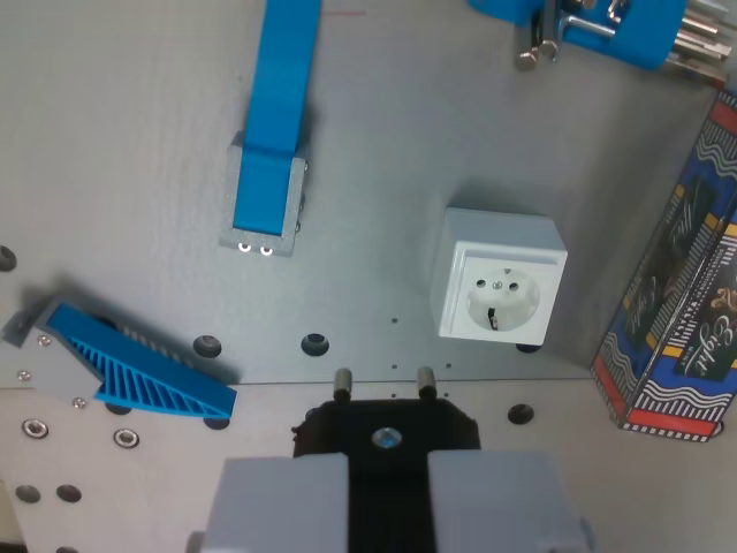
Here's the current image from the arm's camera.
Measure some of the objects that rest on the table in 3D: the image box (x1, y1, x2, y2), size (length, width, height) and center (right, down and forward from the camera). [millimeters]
- white power socket: [431, 209, 568, 346], [64, 62, 52], [71, -3, 401] mm
- blue ribbed plastic part: [47, 304, 236, 418], [119, 34, 34], [-144, 59, 441] mm

